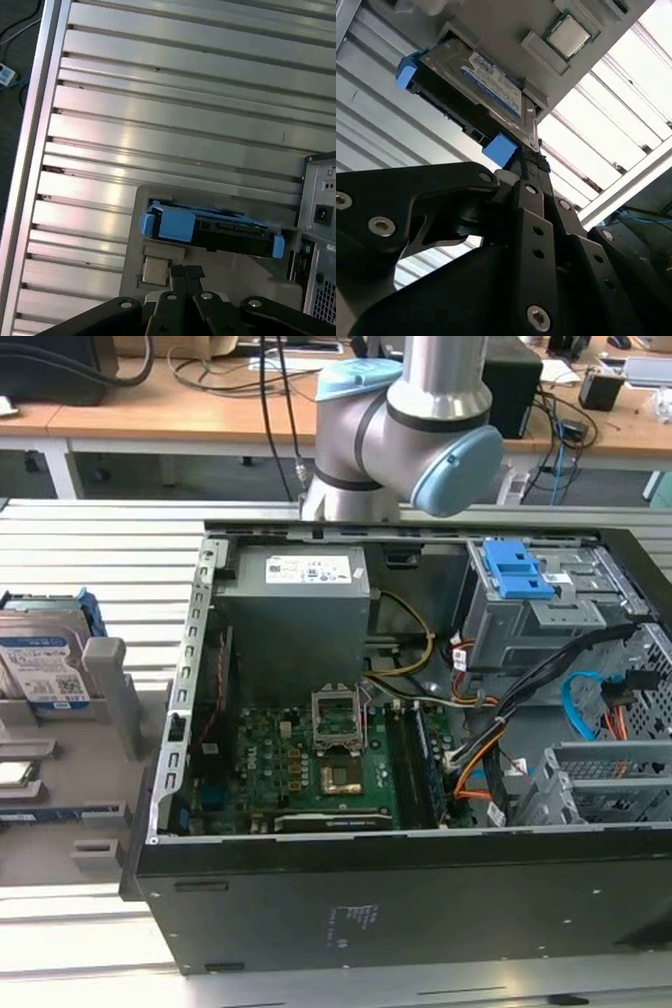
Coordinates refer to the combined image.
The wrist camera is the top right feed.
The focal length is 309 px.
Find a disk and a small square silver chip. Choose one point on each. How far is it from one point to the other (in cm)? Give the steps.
Disk: at (467, 77), depth ~ 22.2 cm
Small square silver chip: at (569, 35), depth ~ 30.2 cm
Offset in the image plane ~ 11.4 cm
Depth offset = 30.2 - 22.2 = 8.0 cm
Distance = sqrt(offset in the image plane**2 + depth offset**2) = sqrt(11.4**2 + 8.0**2) = 13.9 cm
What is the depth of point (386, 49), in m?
0.335
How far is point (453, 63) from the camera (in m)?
0.225
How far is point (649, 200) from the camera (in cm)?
139.3
